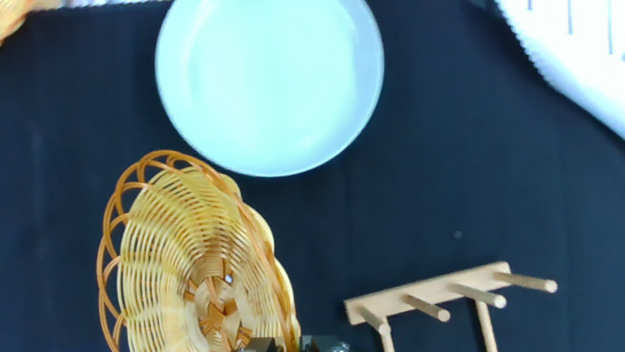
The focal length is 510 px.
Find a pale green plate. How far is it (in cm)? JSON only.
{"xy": [269, 80], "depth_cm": 47.7}
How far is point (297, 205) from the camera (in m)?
0.48
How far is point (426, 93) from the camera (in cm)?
49.3
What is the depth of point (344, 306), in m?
0.48
